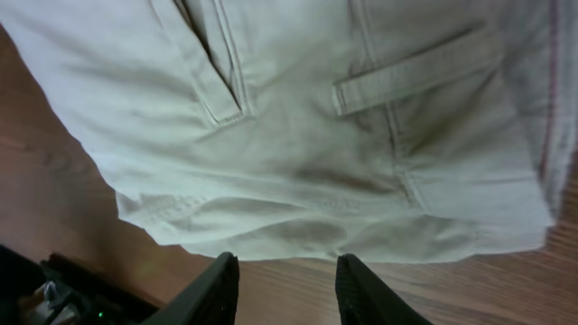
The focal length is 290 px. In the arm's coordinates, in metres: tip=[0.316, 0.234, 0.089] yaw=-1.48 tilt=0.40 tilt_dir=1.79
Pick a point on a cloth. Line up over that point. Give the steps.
Cloth: pixel (313, 130)
Where the gripper would land: (349, 153)
Gap right in the image: about -0.021 m
Gap up in the image: about 0.012 m
Image right, in the arm's axes = (cos(yaw), sin(yaw)) = (cos(-1.48), sin(-1.48)) = (0.091, -0.996)
Image up, in the arm's axes = (-sin(yaw), cos(yaw)) = (0.996, 0.091)
Move = gap right * image right + gap up * image up = -0.021 * (0.091, -0.996) + 0.012 * (0.996, 0.091) = (0.010, 0.022) m
Target = tip + move = (0.316, 0.234) + (0.010, 0.022) = (0.326, 0.256) m
Length of the move = sqrt(0.010^2 + 0.022^2) = 0.024 m
Lined up before moving (within 0.02 m)? 0.024 >= 0.02, so no
